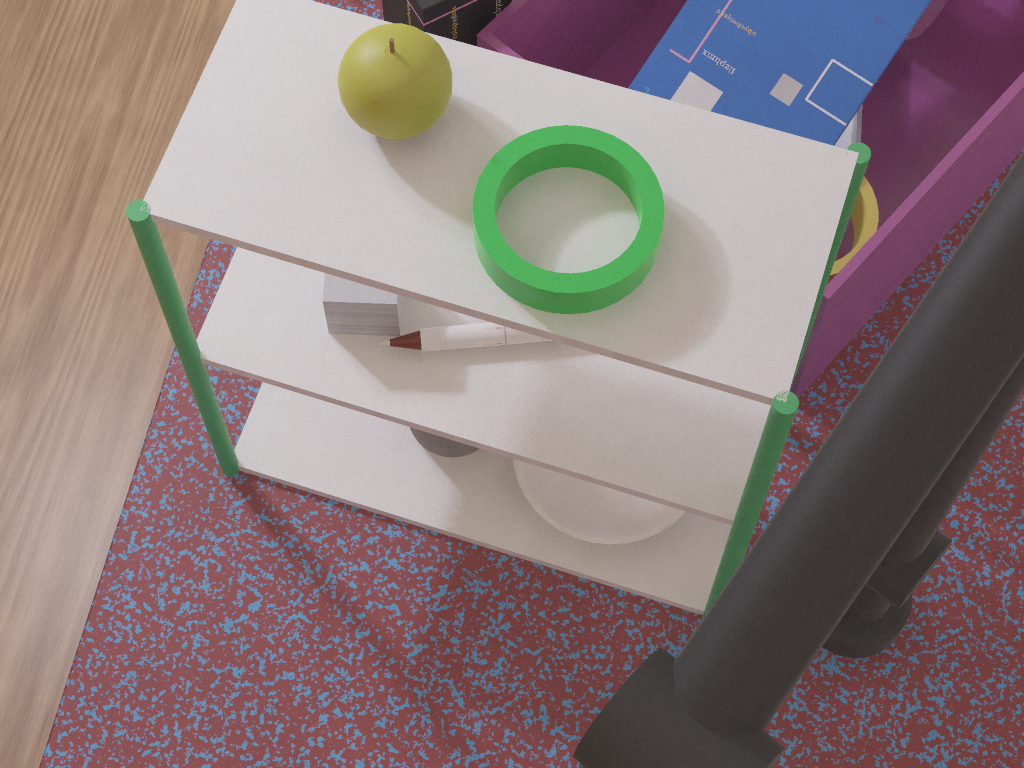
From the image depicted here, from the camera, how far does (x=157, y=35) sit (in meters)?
2.238

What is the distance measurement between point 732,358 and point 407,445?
0.416 meters

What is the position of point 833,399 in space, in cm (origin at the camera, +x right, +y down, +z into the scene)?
(23.0, 1.1, 135.6)

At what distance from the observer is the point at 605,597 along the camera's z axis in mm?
1295

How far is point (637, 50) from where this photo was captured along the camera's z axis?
147.3 centimetres

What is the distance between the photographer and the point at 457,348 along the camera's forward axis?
1157mm

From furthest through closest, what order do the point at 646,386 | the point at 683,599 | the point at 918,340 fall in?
the point at 683,599
the point at 646,386
the point at 918,340

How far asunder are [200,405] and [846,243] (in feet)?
1.641

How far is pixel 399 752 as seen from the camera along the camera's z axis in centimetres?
125.1

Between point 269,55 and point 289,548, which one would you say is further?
point 289,548

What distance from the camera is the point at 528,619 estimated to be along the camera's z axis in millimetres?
1288

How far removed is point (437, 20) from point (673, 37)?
0.173m

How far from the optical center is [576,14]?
1376 mm

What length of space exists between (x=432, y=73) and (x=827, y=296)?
34.5 centimetres

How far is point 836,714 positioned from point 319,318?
435 millimetres

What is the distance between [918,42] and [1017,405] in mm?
311

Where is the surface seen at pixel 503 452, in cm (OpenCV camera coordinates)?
(-0.5, 4.1, 113.8)

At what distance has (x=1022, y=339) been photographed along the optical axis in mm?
673

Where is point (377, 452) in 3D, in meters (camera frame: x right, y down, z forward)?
(-0.094, 0.048, 1.328)

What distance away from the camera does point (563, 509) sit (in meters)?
1.301

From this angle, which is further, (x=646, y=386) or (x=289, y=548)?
(x=289, y=548)

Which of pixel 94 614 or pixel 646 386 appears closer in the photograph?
pixel 646 386

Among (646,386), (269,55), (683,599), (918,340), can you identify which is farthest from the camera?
(683,599)
